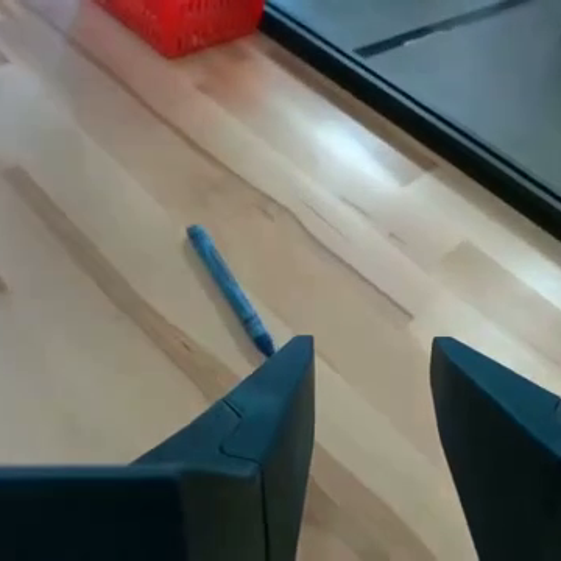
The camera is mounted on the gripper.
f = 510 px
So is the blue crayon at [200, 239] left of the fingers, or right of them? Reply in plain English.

Should be left.

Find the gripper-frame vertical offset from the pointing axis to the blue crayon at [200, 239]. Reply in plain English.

It's 2.2 centimeters down in the gripper's frame.

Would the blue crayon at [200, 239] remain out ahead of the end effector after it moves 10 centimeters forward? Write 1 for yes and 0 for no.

1

